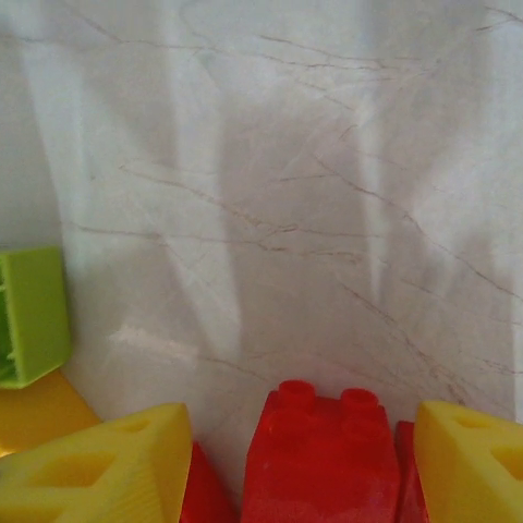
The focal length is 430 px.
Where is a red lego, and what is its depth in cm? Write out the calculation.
Position in the image: (323, 463)
Endpoints: (248, 451), (394, 451)
Span in pixels = 394 - 248 = 146 px
Actual span ≈ 3.1 cm
Depth = focal length × actual span / span in pixels = 430 × 3.1 / 146 = 9.1 cm
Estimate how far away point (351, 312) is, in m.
0.112
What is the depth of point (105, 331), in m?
0.120
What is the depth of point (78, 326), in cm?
12.1
